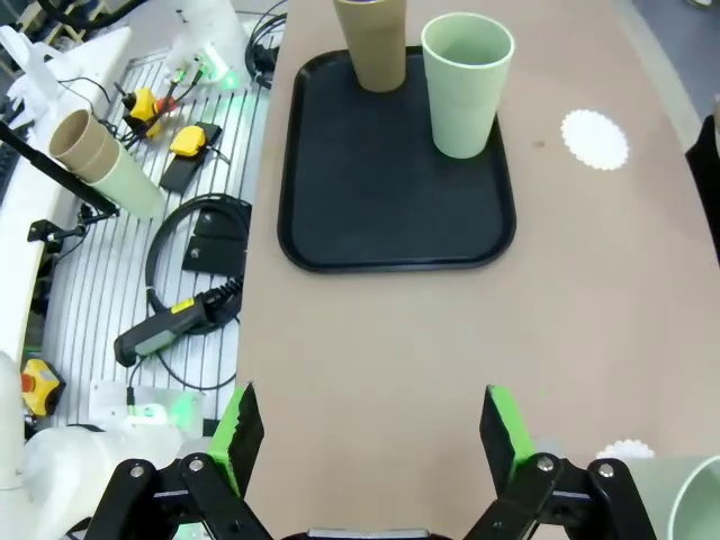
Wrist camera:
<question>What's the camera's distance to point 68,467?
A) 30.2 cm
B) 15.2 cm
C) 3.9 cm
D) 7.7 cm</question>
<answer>A</answer>
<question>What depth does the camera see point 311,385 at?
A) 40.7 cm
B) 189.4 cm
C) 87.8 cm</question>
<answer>A</answer>
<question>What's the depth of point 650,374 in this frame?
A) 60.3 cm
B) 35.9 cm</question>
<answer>B</answer>
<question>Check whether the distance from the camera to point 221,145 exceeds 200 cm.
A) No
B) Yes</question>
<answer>A</answer>
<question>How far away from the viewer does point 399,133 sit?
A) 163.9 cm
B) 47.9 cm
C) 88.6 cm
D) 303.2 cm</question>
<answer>B</answer>
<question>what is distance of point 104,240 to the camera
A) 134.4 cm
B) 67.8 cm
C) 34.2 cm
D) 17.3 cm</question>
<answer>B</answer>
